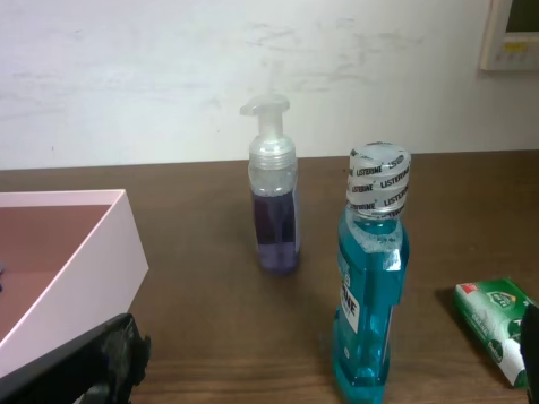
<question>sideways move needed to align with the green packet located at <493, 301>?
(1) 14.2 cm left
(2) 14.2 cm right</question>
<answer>2</answer>
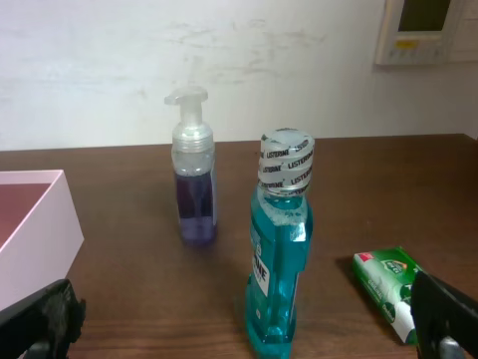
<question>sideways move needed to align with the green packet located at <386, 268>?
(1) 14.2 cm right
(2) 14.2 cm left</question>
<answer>1</answer>
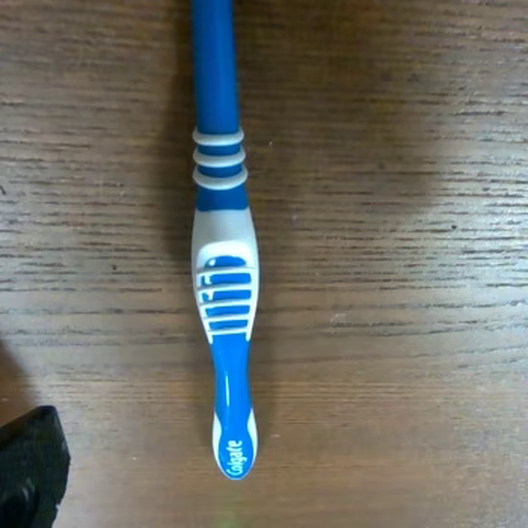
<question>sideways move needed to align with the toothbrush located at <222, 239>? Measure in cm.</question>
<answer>1.4 cm left.</answer>
